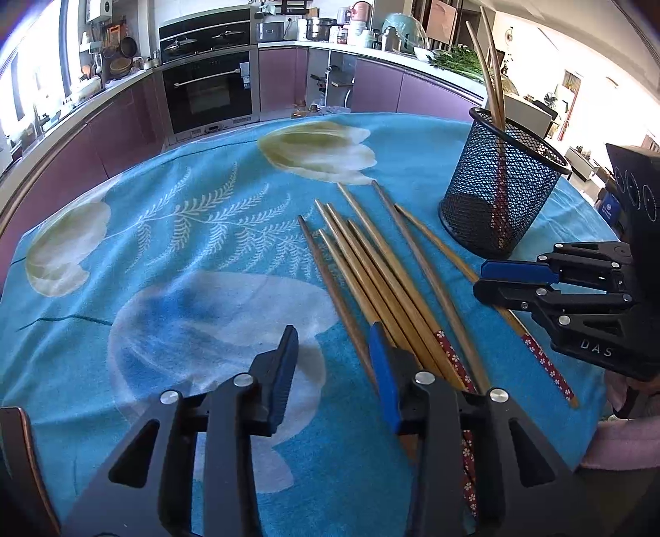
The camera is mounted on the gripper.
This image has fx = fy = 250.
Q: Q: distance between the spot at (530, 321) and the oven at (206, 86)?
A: 240.4 centimetres
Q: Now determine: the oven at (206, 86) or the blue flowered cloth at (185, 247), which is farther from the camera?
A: The oven
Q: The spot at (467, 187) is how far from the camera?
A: 16.6 centimetres
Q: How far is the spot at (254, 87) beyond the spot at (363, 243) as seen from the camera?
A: 156.6 centimetres
